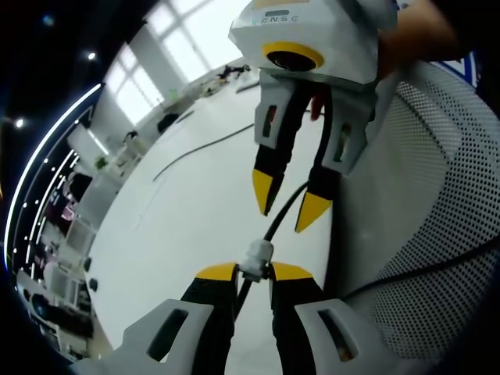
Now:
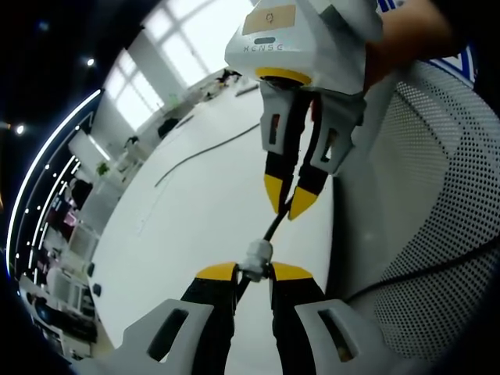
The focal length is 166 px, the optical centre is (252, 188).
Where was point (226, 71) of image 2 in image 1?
[227, 67]
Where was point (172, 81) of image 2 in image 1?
[172, 76]
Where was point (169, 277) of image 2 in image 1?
[165, 273]
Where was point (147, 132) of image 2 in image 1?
[146, 127]
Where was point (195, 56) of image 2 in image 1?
[197, 52]
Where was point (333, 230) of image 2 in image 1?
[331, 229]
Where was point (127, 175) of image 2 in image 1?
[126, 169]
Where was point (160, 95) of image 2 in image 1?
[160, 90]
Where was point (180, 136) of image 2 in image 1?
[179, 131]
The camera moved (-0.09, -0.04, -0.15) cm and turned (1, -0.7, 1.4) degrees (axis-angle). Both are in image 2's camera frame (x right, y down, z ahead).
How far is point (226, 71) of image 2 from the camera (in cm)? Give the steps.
Match in image 1: (227, 67)
Lens distortion: too large to triangulate
Depth ~ 140.8 cm
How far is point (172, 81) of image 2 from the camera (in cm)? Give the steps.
Match in image 1: (172, 76)
Lens distortion: too large to triangulate
Depth ~ 206.0 cm
